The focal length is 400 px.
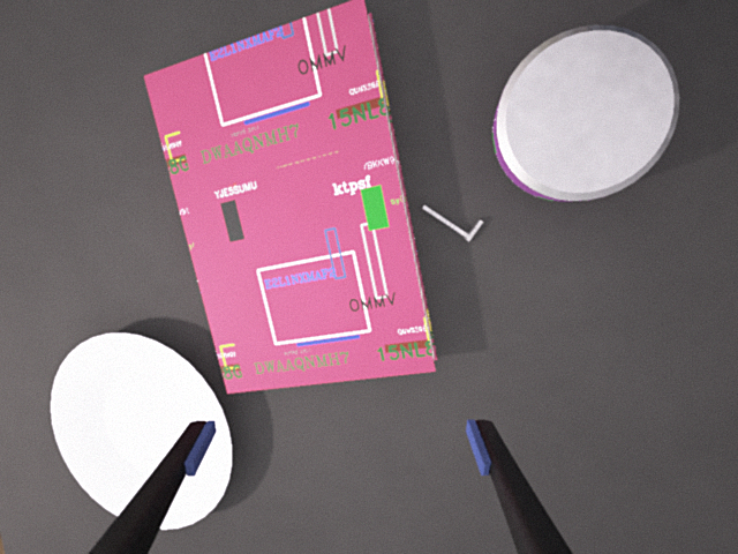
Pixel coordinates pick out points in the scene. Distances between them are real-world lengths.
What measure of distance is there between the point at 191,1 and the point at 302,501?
1.241ft

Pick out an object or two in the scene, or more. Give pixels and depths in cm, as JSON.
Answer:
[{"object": "can", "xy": [586, 113], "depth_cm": 19.9}, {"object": "hex key", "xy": [453, 225], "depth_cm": 25.3}, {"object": "book", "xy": [296, 204], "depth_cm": 25.6}, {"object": "plate", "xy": [135, 423], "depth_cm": 34.0}]

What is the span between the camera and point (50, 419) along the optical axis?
0.368m

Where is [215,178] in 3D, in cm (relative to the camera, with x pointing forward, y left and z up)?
(26.6, 10.3, 6.6)

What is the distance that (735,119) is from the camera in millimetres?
214

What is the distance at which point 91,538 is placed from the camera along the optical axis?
1.256 feet

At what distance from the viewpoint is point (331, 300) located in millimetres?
262

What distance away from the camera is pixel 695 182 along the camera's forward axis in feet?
0.731

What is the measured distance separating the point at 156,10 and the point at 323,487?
37.2 centimetres

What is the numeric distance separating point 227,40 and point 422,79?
13.7 cm

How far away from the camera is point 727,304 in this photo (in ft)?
0.753

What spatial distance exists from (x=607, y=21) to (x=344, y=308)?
0.224m

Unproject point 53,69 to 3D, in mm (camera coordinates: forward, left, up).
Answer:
(304, 242, 159)

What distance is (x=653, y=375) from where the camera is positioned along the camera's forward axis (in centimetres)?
24.5

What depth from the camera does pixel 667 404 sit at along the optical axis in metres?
0.246

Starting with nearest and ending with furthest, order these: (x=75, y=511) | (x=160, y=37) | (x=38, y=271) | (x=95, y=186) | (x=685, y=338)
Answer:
(x=685, y=338) < (x=160, y=37) < (x=95, y=186) < (x=38, y=271) < (x=75, y=511)

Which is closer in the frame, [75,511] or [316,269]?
[316,269]
